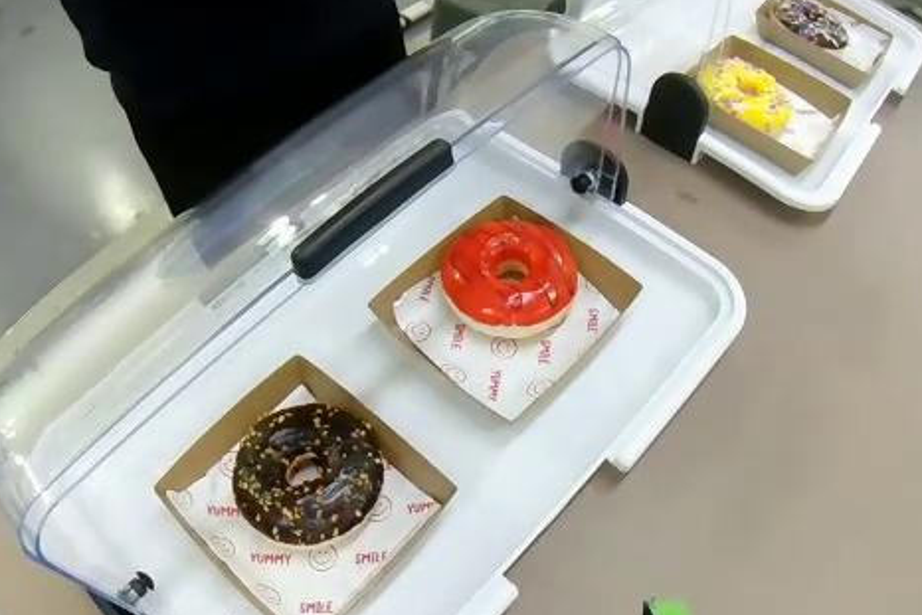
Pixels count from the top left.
Q: Which one is farther, camera-wise: the chocolate donut near 319,438 or the red-glazed donut near 509,273?
A: the red-glazed donut
Q: Tell me how wide the red-glazed donut near 509,273 is.
A: 94 mm
Q: Let's figure out how wide the chocolate donut near 319,438 is.
A: 91 mm
